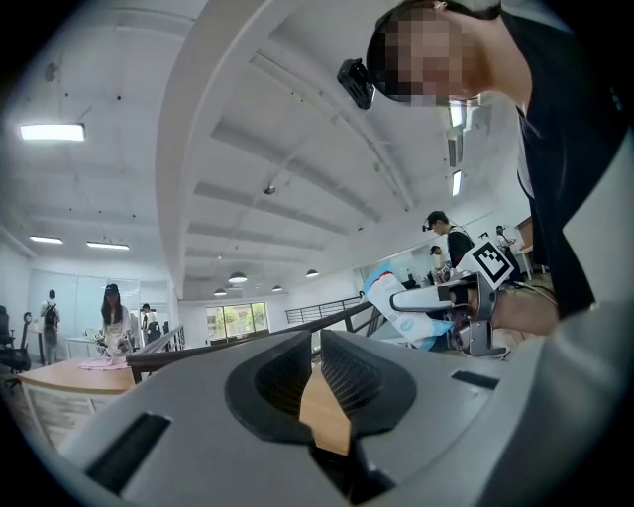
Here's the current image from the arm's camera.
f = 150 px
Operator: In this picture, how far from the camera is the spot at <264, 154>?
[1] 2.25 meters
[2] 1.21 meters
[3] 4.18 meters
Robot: 1
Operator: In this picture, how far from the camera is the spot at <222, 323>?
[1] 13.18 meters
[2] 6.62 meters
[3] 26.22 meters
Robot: 2
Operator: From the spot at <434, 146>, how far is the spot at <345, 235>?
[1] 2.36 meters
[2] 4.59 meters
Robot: 2
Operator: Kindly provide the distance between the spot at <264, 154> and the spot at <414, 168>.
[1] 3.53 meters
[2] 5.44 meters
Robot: 1
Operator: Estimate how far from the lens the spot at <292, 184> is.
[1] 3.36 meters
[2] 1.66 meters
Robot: 1
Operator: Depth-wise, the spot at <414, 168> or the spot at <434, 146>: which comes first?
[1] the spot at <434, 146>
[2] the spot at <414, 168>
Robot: 1
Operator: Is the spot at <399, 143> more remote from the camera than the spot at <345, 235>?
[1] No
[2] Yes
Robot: 1
